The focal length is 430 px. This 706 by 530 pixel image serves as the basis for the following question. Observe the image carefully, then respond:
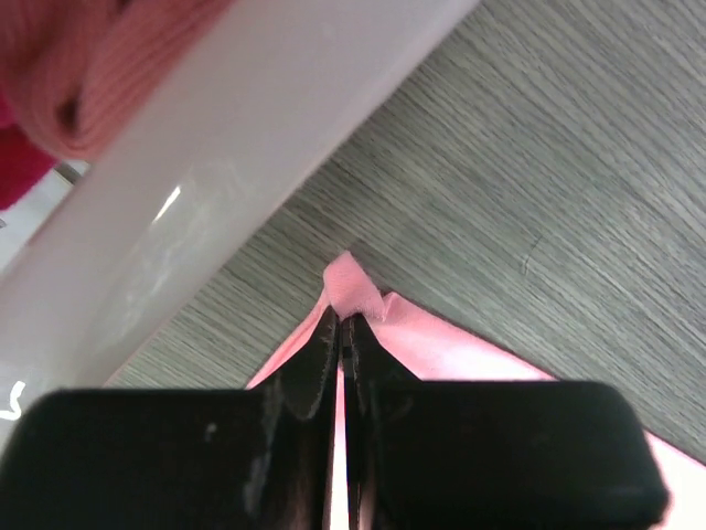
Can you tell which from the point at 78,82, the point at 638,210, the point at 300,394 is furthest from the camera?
the point at 638,210

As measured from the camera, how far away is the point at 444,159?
140 millimetres

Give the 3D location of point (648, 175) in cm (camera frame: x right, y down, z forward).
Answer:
(9.8, -3.1, 14.3)

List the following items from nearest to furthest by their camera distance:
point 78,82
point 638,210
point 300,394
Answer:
point 300,394, point 78,82, point 638,210

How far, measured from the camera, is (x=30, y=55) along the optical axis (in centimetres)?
11.8

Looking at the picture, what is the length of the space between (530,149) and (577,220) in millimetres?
30

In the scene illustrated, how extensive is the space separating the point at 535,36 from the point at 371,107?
5.4 centimetres

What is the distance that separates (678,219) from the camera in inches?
5.81

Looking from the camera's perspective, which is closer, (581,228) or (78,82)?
(78,82)

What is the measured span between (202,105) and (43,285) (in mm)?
79

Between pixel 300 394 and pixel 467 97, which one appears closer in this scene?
pixel 300 394

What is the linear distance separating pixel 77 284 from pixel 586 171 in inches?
6.74

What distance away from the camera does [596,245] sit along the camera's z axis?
0.149 metres

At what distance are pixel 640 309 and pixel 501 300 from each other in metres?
0.052

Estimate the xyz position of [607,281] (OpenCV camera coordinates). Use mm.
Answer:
(90, 5, 153)

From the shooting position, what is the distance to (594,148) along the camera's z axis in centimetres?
14.0

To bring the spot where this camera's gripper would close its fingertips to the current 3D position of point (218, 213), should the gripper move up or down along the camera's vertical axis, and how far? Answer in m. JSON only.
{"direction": "up", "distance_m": 0.036}

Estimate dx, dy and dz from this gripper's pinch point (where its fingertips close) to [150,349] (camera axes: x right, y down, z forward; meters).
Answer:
(-0.070, 0.012, 0.007)

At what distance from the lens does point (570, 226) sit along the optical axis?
147 millimetres

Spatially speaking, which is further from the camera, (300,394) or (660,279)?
(660,279)

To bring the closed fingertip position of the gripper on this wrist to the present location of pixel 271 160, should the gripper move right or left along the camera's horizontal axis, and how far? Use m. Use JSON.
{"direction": "left", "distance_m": 0.022}

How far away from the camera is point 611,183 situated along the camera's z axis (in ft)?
0.471

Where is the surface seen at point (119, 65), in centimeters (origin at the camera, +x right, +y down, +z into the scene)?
(-6.6, -5.7, 12.1)

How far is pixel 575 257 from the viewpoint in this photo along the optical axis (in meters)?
0.151

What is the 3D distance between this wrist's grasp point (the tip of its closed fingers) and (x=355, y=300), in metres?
0.008

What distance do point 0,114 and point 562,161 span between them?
17.0 cm

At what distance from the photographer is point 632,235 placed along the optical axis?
0.488ft
